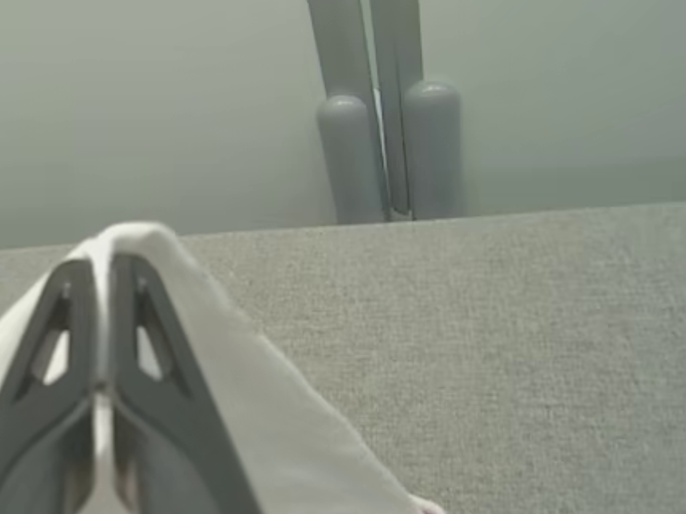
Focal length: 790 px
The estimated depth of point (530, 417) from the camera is 332 millimetres.
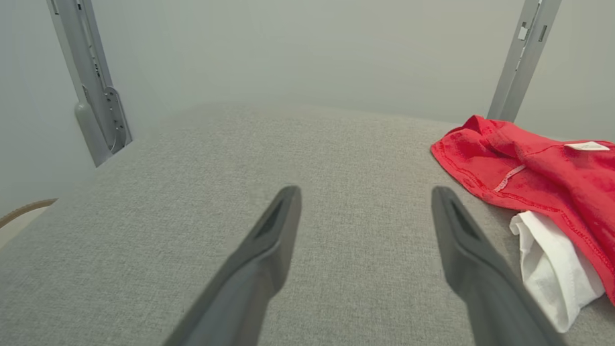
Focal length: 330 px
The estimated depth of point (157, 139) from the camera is 445 millimetres.
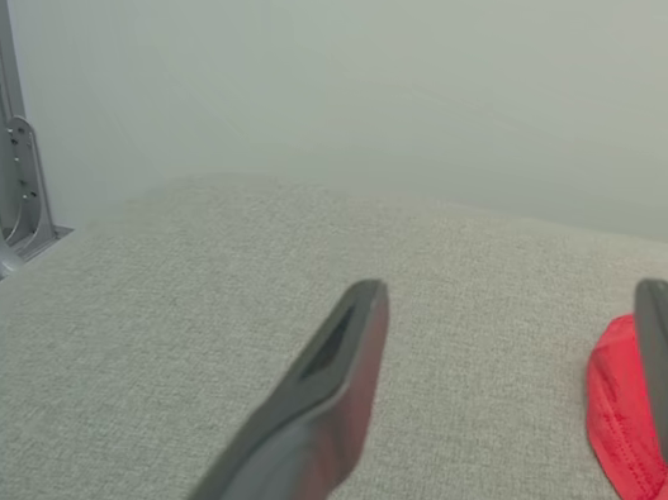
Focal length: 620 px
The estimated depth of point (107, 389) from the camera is 322 millimetres.
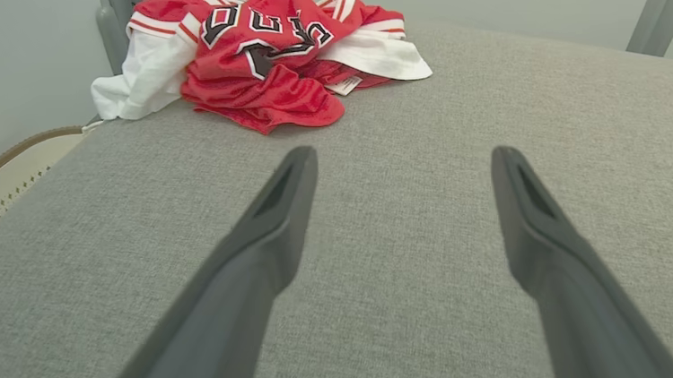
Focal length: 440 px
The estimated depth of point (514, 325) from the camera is 226 millimetres.
